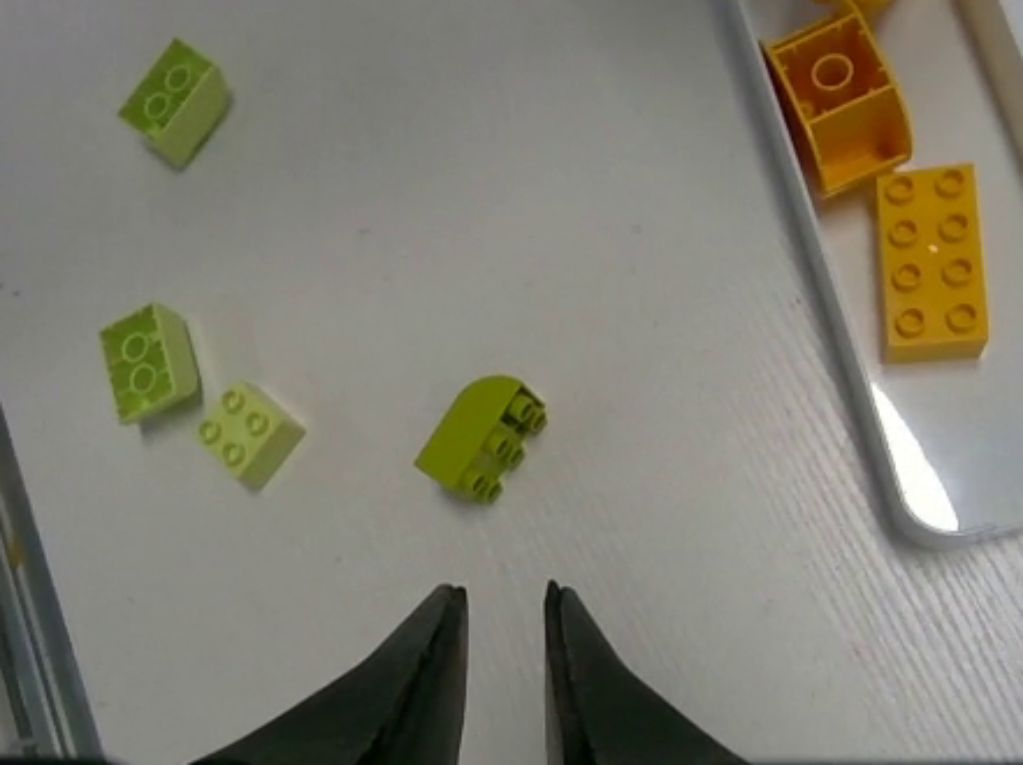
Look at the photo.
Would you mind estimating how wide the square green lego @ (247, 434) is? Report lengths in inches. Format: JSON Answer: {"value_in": 1.4}
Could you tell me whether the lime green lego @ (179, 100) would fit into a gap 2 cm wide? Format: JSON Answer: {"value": false}
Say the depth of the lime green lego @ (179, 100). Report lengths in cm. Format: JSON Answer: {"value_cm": 42.0}
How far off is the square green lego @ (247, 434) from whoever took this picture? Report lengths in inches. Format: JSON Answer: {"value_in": 14.7}
